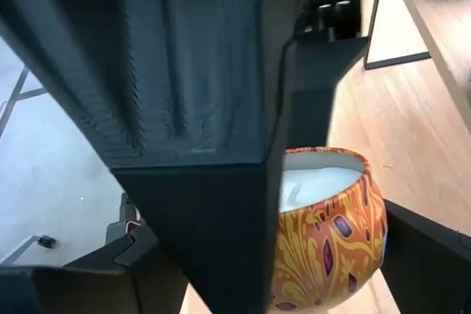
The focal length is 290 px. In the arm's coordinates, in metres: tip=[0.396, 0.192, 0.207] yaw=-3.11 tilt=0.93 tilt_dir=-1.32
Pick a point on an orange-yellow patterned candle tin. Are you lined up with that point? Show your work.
Orange-yellow patterned candle tin: pixel (333, 218)
Where the gripper would land if lowered straight down: (280, 208)
Gap right in the image ≈ 0.019 m
Gap up in the image ≈ -0.017 m
Image right, in the arm's axes = (cos(yaw), sin(yaw)) = (cos(-3.11), sin(-3.11)) = (-1.000, -0.032)
Image up, in the arm's axes = (-sin(yaw), cos(yaw)) = (0.032, -1.000)
Move = gap right × image right + gap up × image up = 0.019 × (-1.000, -0.032) + (-0.017) × (0.032, -1.000) = (-0.020, 0.016) m
Goal = tip + move = (0.396, 0.192) + (-0.020, 0.016) = (0.376, 0.208) m
Distance to move = √((-0.020)² + 0.016²) = 0.026 m
Lined up (within 0.02 m)? 0.026 ≥ 0.02, so no
